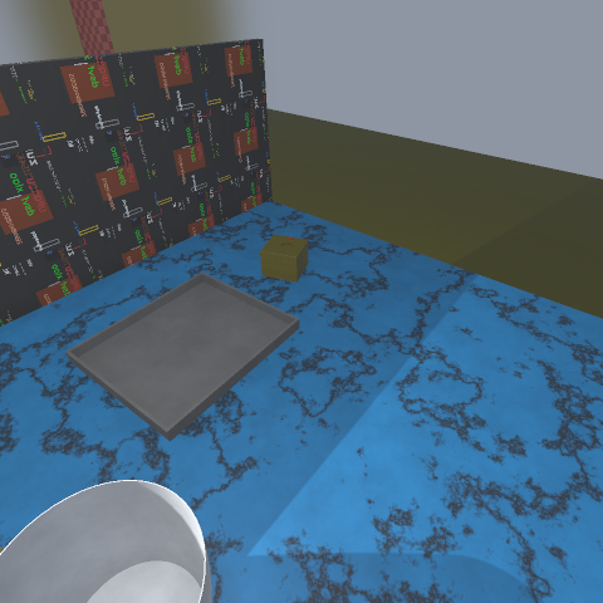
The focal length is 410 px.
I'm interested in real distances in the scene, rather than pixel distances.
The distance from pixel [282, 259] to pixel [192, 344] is 276 mm.
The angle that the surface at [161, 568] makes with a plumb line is 89°.
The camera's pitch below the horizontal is 38°.
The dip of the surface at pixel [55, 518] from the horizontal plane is 88°.
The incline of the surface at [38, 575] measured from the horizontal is 83°.
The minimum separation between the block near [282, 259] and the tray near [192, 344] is 95 mm.
